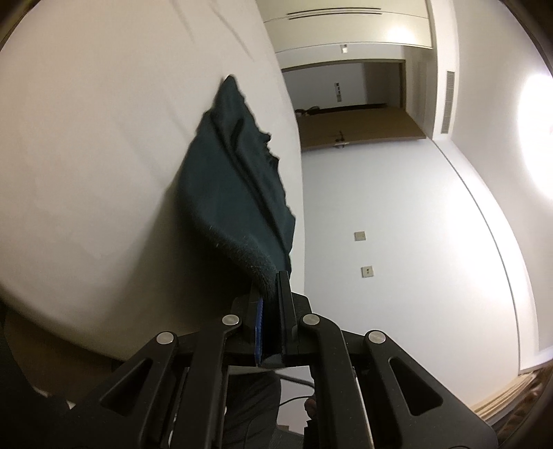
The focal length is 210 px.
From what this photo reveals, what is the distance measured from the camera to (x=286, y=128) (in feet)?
3.324

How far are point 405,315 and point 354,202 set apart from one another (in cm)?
120.9

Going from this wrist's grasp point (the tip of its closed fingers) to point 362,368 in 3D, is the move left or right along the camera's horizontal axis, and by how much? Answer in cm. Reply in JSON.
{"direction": "right", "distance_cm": 3.5}

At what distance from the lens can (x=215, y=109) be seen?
1.015ft

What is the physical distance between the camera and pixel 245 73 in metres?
0.488

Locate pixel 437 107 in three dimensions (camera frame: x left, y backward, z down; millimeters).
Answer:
(-2303, -1962, -1651)

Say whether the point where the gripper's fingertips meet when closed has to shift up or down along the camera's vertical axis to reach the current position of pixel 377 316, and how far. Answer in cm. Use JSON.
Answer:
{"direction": "down", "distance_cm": 67.4}

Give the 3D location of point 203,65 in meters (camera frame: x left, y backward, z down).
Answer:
(0.119, -0.272, -0.273)

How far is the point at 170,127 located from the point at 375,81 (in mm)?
4331

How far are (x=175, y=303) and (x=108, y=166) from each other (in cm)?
15.0

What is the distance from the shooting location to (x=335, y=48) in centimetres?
200.6

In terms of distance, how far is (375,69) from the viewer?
2.749 m

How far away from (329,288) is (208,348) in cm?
174.9

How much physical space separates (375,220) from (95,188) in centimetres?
209.5

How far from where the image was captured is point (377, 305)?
147.1cm

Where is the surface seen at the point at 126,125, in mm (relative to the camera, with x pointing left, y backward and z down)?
(136, -147, -93)

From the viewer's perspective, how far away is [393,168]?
2186mm

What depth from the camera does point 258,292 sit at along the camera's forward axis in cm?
10.4

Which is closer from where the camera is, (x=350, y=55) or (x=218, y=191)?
(x=218, y=191)

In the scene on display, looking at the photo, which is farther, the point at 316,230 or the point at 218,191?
the point at 316,230

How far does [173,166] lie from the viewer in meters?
0.220

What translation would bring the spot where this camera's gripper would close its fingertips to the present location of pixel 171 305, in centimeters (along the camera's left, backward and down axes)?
(10.4, -6.1, 4.8)

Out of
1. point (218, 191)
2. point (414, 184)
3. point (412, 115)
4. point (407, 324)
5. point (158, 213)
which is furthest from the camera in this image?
point (412, 115)

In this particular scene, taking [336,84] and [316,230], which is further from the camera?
[336,84]

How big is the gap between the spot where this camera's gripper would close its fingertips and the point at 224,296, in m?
0.185

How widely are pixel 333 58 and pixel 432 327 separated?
128.97 inches

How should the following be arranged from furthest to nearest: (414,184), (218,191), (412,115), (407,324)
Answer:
(412,115) → (414,184) → (407,324) → (218,191)
